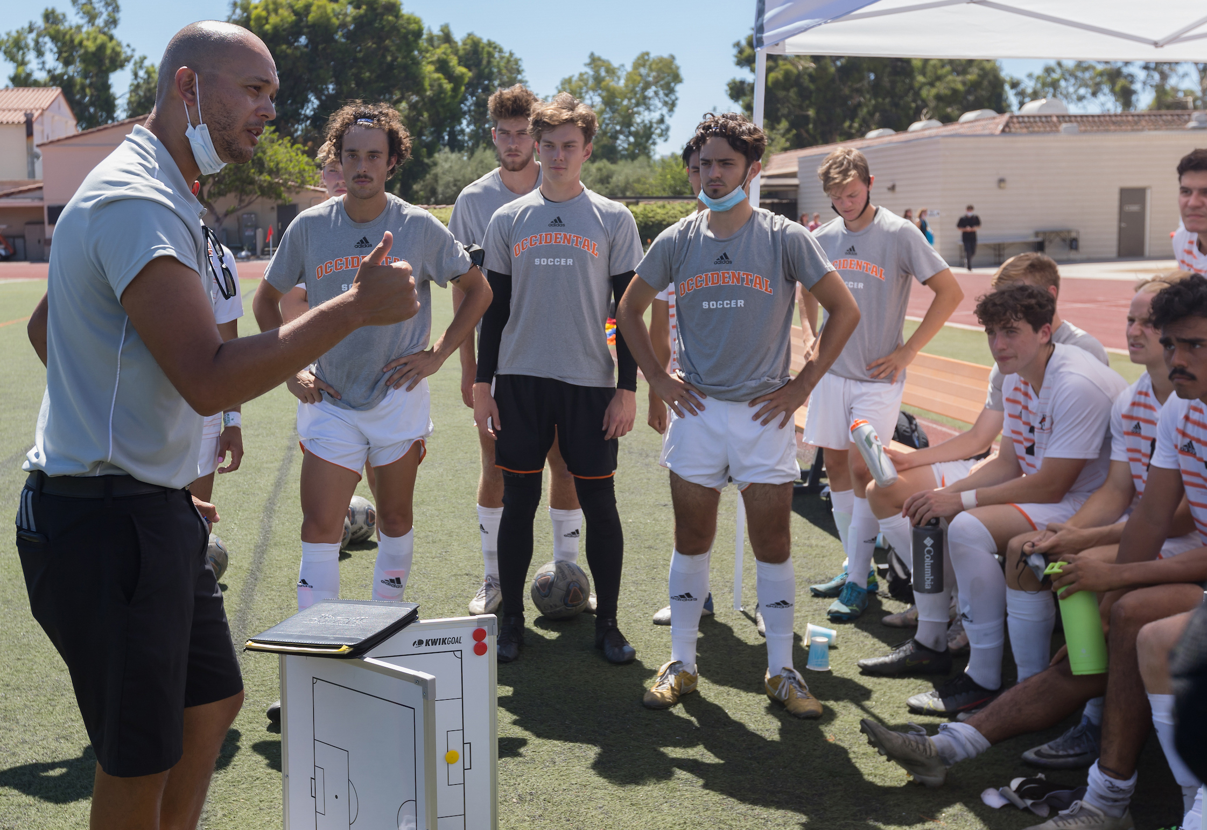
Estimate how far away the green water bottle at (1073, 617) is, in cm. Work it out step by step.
Edges: (1062, 561), (1094, 674)
True span ≈ 38.5 cm
Span in the image = √((1094 - 1062)² + (674 - 561)²) = 117 px
Focal length ≈ 1010 px
Distance = focal length · true span / span in the image = 1010 · 38.5 / 117 = 332.4 cm
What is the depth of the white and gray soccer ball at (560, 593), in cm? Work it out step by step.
Edges: (531, 589), (590, 589)
True span ≈ 29.1 cm
Span in the image = 590 - 531 = 59 px
Distance = focal length · true span / span in the image = 1010 · 29.1 / 59 = 498.2 cm
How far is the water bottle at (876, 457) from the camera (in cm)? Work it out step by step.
Edges: (855, 419), (890, 485)
True span ≈ 34.4 cm
Span in the image = √((890 - 855)² + (485 - 419)²) = 75 px
Distance = focal length · true span / span in the image = 1010 · 34.4 / 75 = 463.3 cm
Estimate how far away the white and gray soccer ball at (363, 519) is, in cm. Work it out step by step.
Edges: (360, 495), (360, 544)
True span ≈ 29.4 cm
Span in the image = 544 - 495 = 49 px
Distance = focal length · true span / span in the image = 1010 · 29.4 / 49 = 606.0 cm
